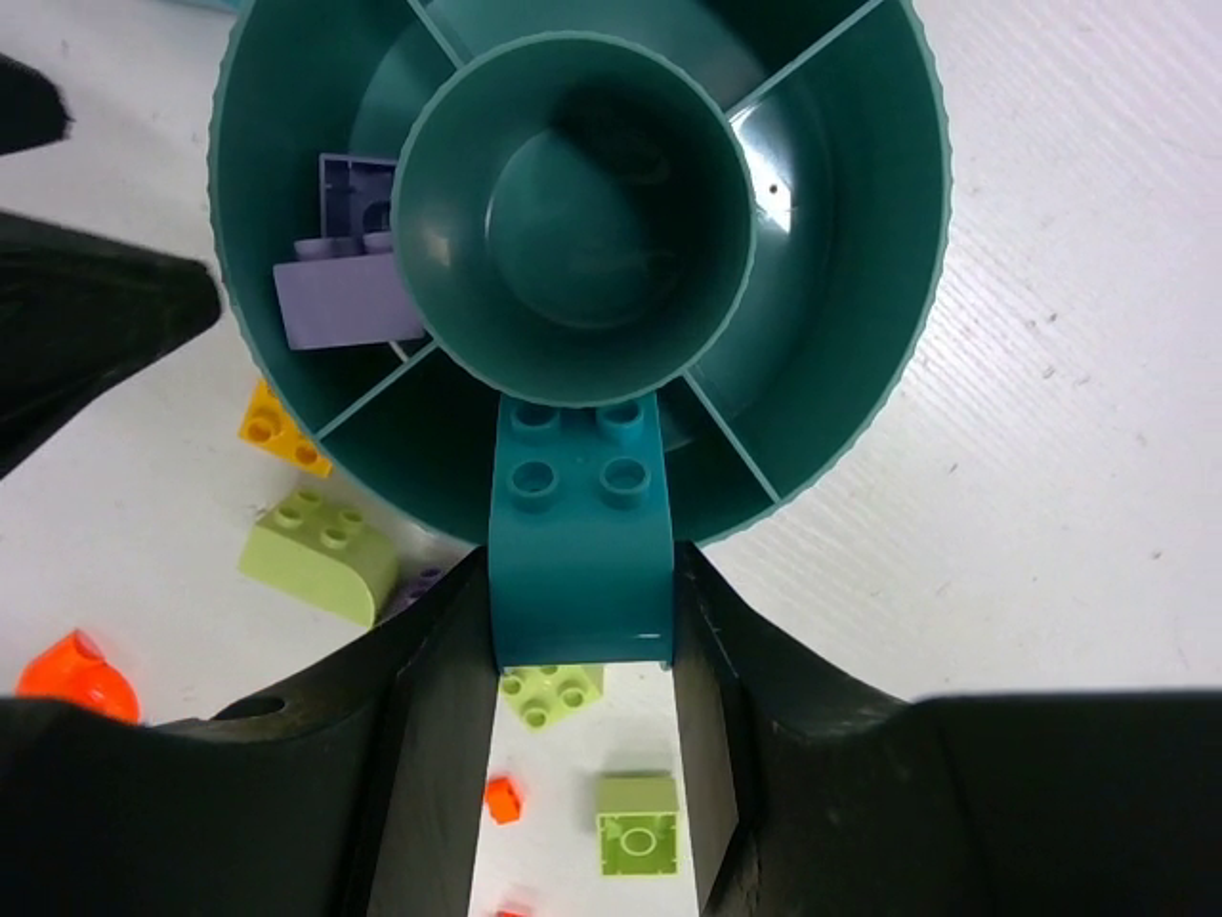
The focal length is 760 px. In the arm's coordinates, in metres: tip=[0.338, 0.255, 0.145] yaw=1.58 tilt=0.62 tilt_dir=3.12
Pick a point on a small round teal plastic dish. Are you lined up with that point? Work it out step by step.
Small round teal plastic dish: at (684, 199)
Where the gripper would land if lowered vertically: (588, 561)
Gap right in the image: about 0.022 m
Gap up in the image: about 0.070 m
Image right, in the arm's axes = (cos(yaw), sin(yaw)) = (cos(1.58), sin(1.58)) = (-0.009, 1.000)
Image up, in the arm's axes = (-sin(yaw), cos(yaw)) = (-1.000, -0.009)
Move = gap right * image right + gap up * image up = 0.022 * (-0.009, 1.000) + 0.070 * (-1.000, -0.009) = (-0.070, 0.021) m
New position = tip + move = (0.338, 0.255) + (-0.070, 0.021) = (0.268, 0.276) m
Length of the move = sqrt((-0.070)^2 + 0.021^2) = 0.073 m
Lined up (within 0.02 m)? 0.073 >= 0.02, so no
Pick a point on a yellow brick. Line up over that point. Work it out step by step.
Yellow brick: at (270, 428)
Where the gripper would land if lowered vertically: (588, 561)
Gap right in the image: about -0.104 m
Gap up in the image: about 0.007 m
Image right, in the arm's axes = (cos(yaw), sin(yaw)) = (cos(1.58), sin(1.58)) = (-0.009, 1.000)
Image up, in the arm's axes = (-sin(yaw), cos(yaw)) = (-1.000, -0.009)
Move = gap right * image right + gap up * image up = -0.104 * (-0.009, 1.000) + 0.007 * (-1.000, -0.009) = (-0.006, -0.104) m
New position = tip + move = (0.338, 0.255) + (-0.006, -0.104) = (0.332, 0.151) m
Length of the move = sqrt((-0.006)^2 + (-0.104)^2) = 0.104 m
Lined up to begin with (within 0.02 m)? 0.104 >= 0.02, so no
